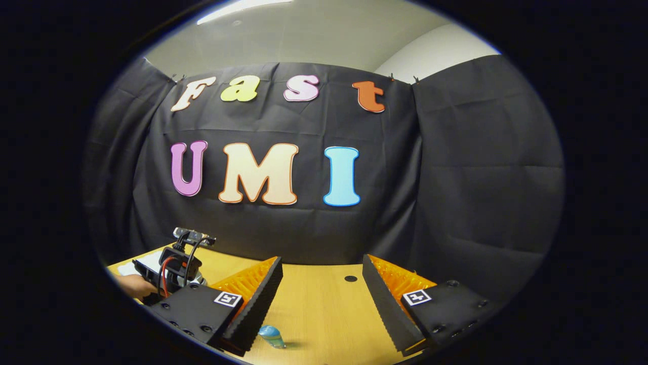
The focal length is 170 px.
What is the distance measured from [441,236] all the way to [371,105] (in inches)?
32.83

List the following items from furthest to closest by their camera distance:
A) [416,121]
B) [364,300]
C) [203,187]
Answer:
1. [416,121]
2. [203,187]
3. [364,300]

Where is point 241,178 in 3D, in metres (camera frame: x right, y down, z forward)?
(-0.336, -0.038, 0.592)

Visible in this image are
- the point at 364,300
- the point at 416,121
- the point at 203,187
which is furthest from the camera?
the point at 416,121

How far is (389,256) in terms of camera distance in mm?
685

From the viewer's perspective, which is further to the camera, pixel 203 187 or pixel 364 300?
pixel 203 187

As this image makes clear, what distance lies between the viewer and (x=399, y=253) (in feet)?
2.302

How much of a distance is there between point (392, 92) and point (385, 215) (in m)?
0.803

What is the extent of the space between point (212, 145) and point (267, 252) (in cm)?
58.8

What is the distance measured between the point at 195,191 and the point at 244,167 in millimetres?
272

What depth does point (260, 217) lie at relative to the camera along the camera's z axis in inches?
23.69

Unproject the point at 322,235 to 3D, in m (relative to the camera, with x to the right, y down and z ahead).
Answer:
(-0.010, 0.226, 0.634)

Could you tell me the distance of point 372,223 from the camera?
67.7 centimetres

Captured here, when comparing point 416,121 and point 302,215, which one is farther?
point 416,121

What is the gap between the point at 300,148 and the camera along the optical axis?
0.648 metres

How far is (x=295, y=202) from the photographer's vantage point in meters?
0.627

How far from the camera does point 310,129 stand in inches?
25.97

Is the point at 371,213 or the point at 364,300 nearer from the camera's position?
the point at 364,300

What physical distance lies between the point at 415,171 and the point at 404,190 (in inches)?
5.33

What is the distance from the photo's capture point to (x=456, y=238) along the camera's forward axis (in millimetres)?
531

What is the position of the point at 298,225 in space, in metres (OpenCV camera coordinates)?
(-0.102, 0.177, 0.622)

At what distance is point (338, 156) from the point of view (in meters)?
0.666

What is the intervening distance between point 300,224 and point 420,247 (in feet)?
2.166
